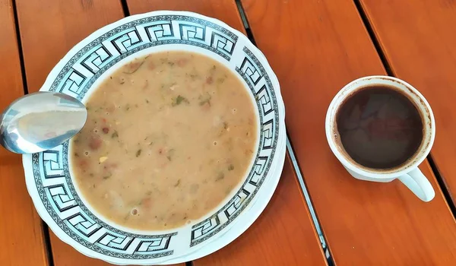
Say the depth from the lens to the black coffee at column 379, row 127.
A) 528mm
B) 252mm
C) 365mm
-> A)
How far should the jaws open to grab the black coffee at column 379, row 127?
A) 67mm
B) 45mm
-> A)
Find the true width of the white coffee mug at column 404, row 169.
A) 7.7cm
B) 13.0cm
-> A)
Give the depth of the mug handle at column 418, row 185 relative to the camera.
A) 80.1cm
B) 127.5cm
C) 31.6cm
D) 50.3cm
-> D)
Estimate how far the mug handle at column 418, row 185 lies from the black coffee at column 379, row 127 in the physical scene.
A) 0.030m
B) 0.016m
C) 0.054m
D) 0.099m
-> C)
